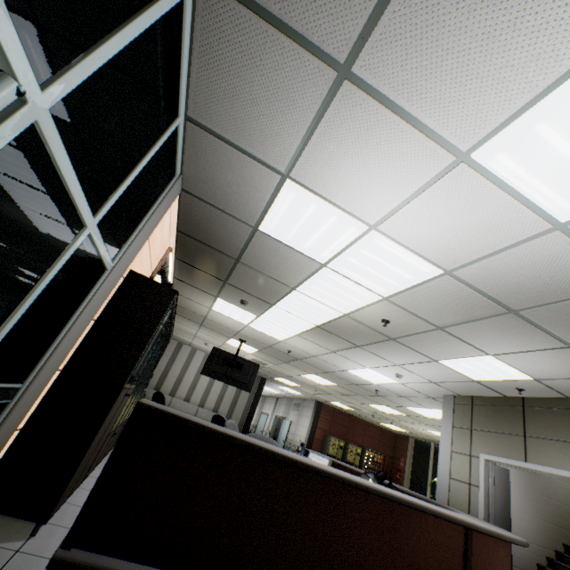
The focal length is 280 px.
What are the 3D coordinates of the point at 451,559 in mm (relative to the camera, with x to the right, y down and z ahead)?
(744, 1231, 1277)

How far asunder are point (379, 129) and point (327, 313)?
133 inches

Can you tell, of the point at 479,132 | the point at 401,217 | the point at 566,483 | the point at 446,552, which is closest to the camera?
the point at 446,552

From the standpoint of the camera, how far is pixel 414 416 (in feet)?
33.1

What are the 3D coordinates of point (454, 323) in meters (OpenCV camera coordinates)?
(2.33, 0.53, 3.91)

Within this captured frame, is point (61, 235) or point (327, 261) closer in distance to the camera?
point (61, 235)

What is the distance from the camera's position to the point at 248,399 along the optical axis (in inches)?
526

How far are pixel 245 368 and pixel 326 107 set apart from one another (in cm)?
740

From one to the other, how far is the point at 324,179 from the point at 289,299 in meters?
2.76

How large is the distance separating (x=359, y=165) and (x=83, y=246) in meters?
2.14

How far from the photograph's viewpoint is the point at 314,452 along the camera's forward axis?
153 inches

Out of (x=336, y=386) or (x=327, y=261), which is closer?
(x=327, y=261)

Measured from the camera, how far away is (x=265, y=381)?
45.5 ft

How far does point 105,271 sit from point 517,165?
328cm

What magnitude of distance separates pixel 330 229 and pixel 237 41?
1.77 meters

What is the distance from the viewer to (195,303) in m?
7.04

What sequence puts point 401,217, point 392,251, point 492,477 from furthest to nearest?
point 492,477
point 392,251
point 401,217

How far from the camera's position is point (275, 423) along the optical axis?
1836 centimetres

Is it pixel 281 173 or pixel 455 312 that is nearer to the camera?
pixel 281 173

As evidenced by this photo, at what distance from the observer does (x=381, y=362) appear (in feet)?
20.5

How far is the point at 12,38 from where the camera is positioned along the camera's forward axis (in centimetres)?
89

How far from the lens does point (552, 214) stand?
2.13m

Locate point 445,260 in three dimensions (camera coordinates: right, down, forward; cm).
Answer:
(165, -25, 292)
